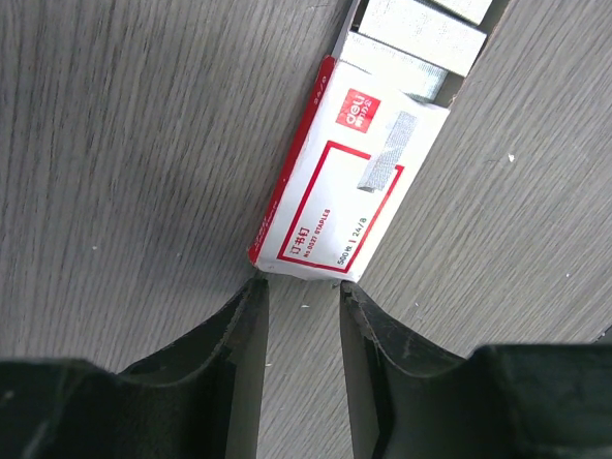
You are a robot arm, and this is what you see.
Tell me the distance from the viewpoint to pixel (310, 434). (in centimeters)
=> roughly 20.8 cm
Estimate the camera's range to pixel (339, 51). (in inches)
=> roughly 4.3 in
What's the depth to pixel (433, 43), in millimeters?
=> roughly 110 mm
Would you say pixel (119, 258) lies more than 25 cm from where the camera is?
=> no
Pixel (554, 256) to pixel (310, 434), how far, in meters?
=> roughly 0.147 m
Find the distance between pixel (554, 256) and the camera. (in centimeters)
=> roughly 17.7 cm
